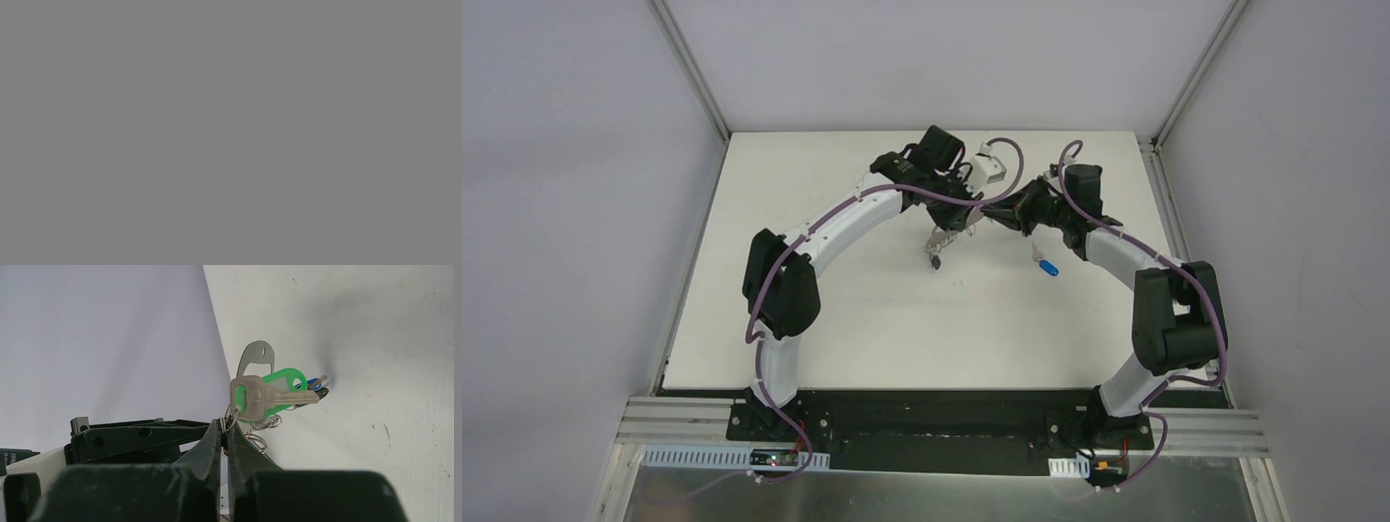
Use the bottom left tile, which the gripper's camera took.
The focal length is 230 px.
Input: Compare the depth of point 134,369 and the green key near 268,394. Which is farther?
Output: point 134,369
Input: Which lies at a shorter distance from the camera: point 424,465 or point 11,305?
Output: point 424,465
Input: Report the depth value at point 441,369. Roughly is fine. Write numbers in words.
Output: one hundred seventy millimetres
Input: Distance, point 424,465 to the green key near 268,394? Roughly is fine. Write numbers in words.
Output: one hundred seventy-four millimetres
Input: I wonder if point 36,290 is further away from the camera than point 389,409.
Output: yes
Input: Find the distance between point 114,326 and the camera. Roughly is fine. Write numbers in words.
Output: six hundred ninety-nine millimetres
